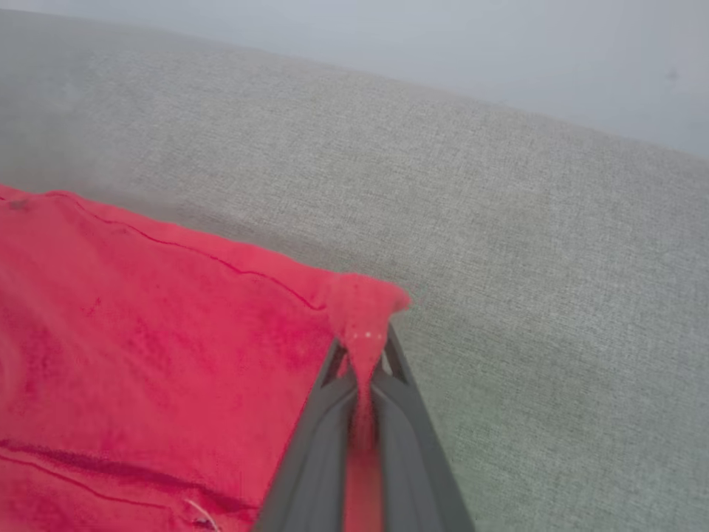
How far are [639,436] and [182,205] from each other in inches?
11.52

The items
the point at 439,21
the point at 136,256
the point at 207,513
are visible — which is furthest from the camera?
the point at 439,21

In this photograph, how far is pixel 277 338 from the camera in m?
0.187

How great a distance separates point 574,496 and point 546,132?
0.227 m

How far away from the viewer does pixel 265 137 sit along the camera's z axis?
267 mm

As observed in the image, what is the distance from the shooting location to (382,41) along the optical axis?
0.396 metres

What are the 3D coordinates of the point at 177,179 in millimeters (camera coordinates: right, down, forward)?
(-124, -61, 255)

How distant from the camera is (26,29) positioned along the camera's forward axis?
1.224ft

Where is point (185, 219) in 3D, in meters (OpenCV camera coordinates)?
(-0.111, -0.031, 0.239)

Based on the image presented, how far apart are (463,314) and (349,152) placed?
0.135 meters

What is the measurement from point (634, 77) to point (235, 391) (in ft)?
1.441

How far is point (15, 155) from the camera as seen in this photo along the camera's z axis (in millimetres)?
286

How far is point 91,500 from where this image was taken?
0.170 metres

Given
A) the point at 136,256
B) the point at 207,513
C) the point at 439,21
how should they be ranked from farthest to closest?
1. the point at 439,21
2. the point at 136,256
3. the point at 207,513

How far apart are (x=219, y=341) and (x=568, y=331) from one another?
18.8 cm

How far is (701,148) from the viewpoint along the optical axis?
375mm

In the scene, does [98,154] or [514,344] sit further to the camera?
[98,154]

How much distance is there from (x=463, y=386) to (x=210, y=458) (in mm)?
129

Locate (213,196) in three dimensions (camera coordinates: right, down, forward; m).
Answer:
(-0.095, -0.046, 0.245)

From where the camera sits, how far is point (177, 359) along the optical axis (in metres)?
0.195

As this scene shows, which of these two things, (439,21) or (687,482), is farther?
(439,21)

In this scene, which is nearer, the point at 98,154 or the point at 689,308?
the point at 689,308

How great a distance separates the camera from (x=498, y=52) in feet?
1.199
